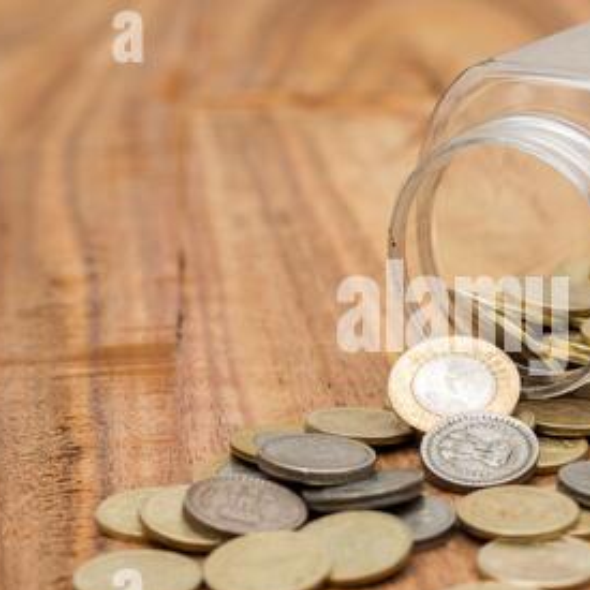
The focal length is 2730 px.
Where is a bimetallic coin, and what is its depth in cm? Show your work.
Position in the image: (451, 380)
Opposite edges: (389, 389), (518, 372)
Size in pixels = sqrt((518 - 389)^2 + (389 - 372)^2) = 130 px
Physical size: about 2.7 cm
Depth = focal length * physical size / size in pixels = 2730 * 2.7 / 130 = 56.7 cm
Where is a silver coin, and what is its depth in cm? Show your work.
Position in the image: (367, 492)
Opposite edges: (307, 503), (421, 481)
Size in pixels = sqrt((421 - 307)^2 + (503 - 481)^2) = 116 px
Physical size: about 2.2 cm
Depth = focal length * physical size / size in pixels = 2730 * 2.2 / 116 = 51.8 cm
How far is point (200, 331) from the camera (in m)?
0.637
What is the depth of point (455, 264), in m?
0.652
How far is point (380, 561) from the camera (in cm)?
51.2
